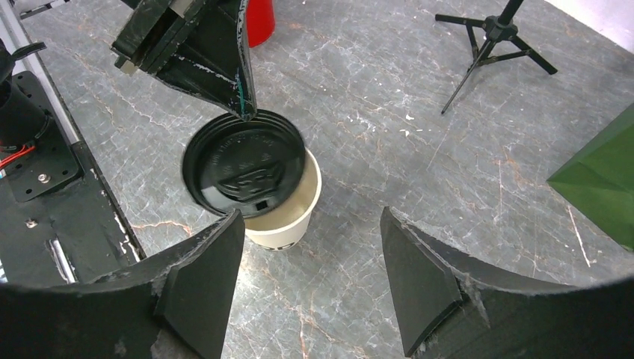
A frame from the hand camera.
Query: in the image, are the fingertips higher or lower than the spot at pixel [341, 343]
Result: Higher
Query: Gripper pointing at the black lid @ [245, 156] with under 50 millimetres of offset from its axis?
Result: No
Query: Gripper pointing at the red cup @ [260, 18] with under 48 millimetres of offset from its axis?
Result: No
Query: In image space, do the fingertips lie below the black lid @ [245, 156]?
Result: Yes
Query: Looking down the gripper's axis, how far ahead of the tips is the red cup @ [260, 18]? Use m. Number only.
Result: 0.379
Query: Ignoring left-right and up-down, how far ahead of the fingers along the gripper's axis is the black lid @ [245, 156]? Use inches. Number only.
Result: 3.6
